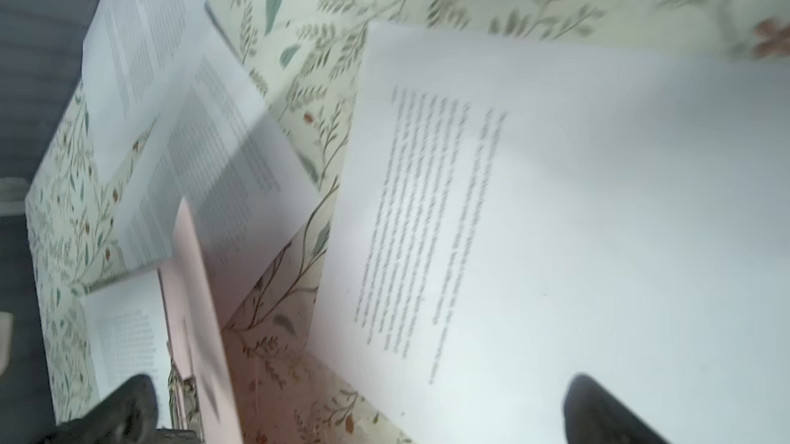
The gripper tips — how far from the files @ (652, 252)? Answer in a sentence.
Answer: That's about 5.3 in.
